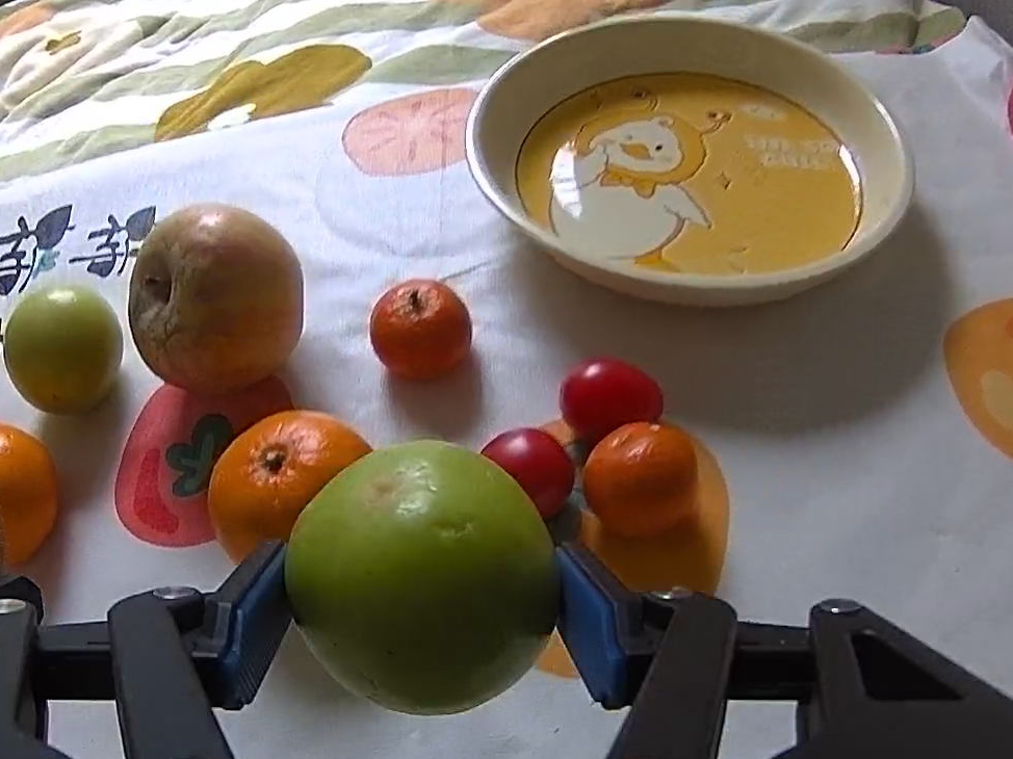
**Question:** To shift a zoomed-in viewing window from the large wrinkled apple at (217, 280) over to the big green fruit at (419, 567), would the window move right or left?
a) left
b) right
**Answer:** b)

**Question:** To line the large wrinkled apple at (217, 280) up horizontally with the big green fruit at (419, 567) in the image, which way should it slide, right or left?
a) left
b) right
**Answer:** b)

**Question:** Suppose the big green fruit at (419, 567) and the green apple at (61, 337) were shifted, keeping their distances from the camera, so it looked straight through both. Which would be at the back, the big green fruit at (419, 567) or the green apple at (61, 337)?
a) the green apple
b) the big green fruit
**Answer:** a)

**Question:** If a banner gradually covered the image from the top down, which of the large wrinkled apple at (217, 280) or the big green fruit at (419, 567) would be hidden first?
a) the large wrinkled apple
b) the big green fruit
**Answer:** a)

